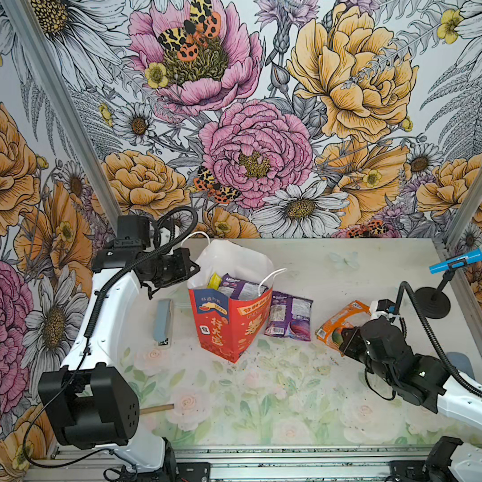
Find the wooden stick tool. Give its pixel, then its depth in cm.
(161, 408), 86.6 cm
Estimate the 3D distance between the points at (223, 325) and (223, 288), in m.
0.125
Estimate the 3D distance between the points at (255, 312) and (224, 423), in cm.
29.1
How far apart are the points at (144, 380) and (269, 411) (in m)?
0.346
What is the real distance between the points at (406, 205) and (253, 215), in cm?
53.4
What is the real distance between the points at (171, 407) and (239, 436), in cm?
18.8
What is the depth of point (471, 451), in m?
0.632
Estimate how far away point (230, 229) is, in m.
1.242
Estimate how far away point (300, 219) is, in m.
1.211
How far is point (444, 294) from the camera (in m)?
1.075
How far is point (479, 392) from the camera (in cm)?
51.1
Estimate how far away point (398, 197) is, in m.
1.140
